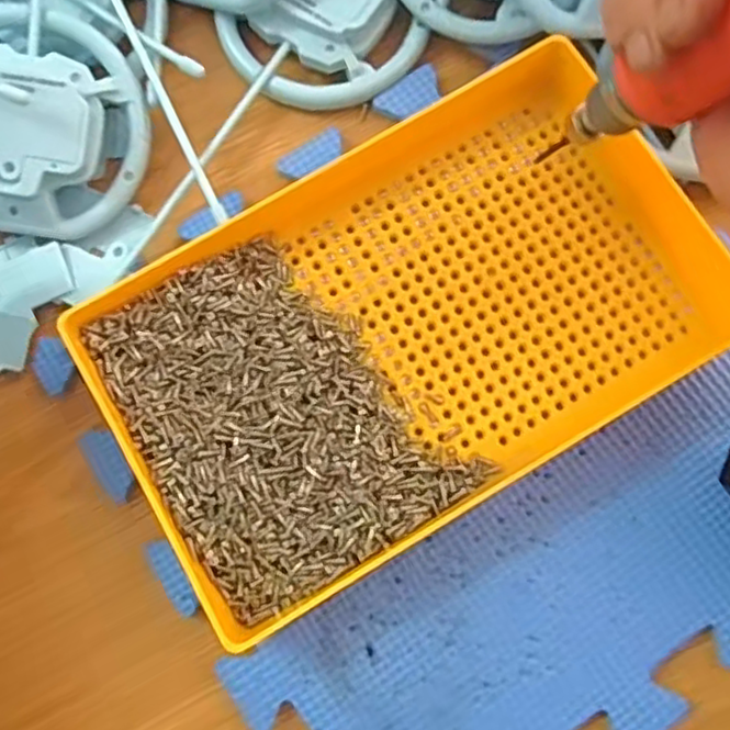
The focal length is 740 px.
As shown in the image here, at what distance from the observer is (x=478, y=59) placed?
359 mm

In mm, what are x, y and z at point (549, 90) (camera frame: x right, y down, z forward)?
(84, -126, 334)

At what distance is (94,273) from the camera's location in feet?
1.086

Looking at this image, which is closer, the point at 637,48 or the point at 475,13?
the point at 637,48

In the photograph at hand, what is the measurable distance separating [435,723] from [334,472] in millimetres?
109

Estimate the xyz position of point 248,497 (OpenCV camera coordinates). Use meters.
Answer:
(-0.045, 0.051, 0.283)

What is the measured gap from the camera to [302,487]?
0.286m

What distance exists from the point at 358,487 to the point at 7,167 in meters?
0.203

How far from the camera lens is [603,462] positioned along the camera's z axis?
31.8 centimetres

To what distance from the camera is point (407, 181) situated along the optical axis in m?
0.328

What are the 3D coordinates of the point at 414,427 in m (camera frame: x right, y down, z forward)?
(0.020, 0.026, 0.308)

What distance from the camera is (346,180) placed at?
1.083 ft

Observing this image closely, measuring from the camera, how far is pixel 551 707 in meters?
0.302

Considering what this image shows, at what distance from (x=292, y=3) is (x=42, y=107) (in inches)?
4.81

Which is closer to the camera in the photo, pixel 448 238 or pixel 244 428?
pixel 244 428

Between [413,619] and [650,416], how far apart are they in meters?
0.132

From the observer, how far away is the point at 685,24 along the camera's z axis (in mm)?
190

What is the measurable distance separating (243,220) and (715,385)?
0.711 feet

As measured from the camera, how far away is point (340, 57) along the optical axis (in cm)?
34.1

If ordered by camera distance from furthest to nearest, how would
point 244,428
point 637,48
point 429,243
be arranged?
point 429,243 > point 244,428 > point 637,48

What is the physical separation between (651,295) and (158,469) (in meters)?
0.217

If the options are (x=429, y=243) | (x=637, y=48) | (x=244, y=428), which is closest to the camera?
(x=637, y=48)

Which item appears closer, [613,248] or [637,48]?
[637,48]
